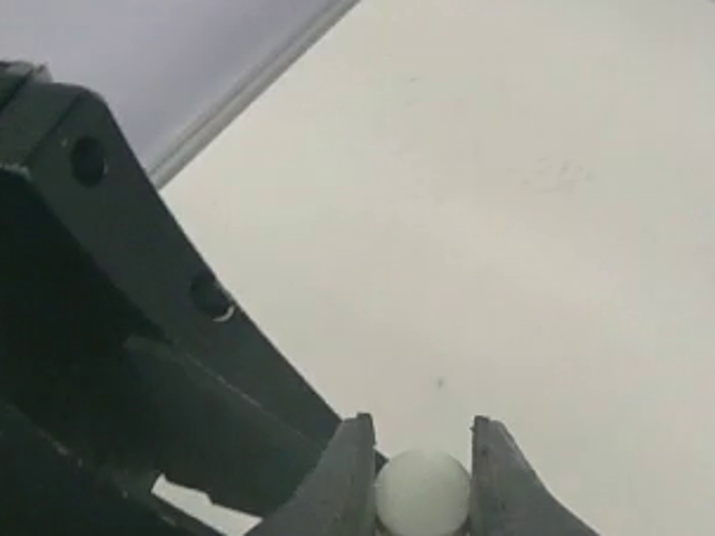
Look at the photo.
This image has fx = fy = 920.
* **estimated depth of the surface at (416, 90):** 780 mm
* **range to the round white cap at (423, 494):** 137 mm
* **distance camera to the surface at (605, 194):** 685 mm
* **the surface at (194, 419) distance from viewpoint:** 177 mm
* **distance from camera to the surface at (430, 74):** 789 mm
